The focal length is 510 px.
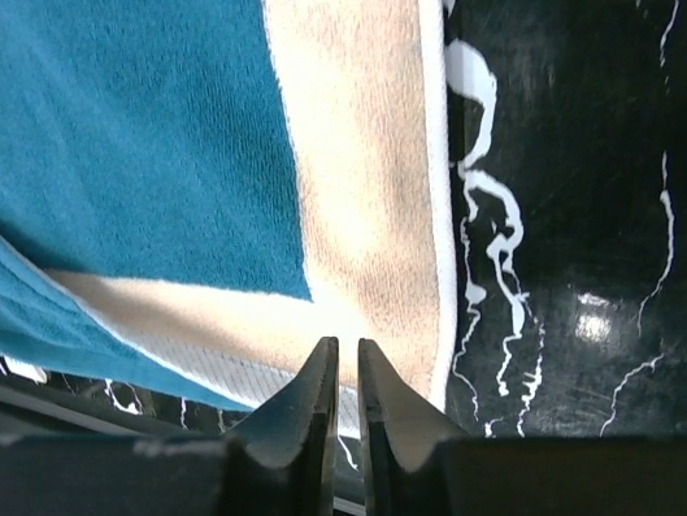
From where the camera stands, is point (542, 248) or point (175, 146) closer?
point (542, 248)

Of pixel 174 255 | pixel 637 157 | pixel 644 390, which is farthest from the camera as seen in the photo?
pixel 174 255

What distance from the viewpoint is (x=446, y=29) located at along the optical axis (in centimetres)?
14.7

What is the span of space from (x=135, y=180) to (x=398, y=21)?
0.121 m

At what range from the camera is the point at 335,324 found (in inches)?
7.55

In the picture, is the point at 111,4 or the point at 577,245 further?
the point at 111,4

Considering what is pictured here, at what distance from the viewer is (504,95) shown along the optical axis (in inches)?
5.74

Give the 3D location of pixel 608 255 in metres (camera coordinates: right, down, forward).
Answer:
(0.078, -0.001, 0.148)

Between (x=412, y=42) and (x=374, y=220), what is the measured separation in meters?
0.055

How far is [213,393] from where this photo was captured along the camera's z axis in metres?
0.241

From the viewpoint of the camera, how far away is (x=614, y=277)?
14.9 cm

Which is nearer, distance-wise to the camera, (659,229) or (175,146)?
(659,229)

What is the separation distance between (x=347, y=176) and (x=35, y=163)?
0.156 m

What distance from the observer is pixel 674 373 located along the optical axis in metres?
0.151

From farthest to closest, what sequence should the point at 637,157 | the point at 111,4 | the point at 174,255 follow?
the point at 174,255
the point at 111,4
the point at 637,157

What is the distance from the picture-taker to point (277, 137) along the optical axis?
6.81 inches

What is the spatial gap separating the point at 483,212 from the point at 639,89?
2.07 inches

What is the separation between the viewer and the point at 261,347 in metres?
0.214

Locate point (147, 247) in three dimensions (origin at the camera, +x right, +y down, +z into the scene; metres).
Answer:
(-0.084, -0.004, 0.219)

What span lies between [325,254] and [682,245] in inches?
4.29

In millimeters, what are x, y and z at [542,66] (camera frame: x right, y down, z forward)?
(54, -52, 139)

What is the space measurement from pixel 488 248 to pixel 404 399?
0.270 ft

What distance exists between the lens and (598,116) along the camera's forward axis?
0.450 feet
